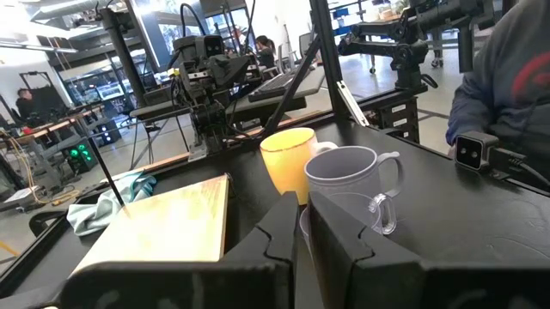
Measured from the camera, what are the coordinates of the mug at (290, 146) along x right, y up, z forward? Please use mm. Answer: 19, 15, 389
